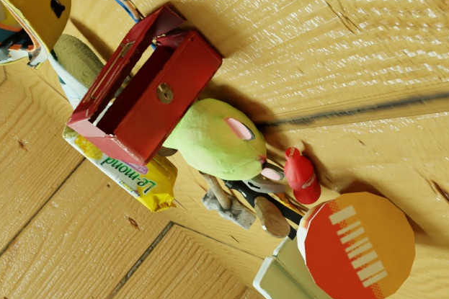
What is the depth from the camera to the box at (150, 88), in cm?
74.5
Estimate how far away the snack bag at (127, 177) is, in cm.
123.7
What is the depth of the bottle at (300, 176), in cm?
82.4
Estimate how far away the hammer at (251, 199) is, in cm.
91.4
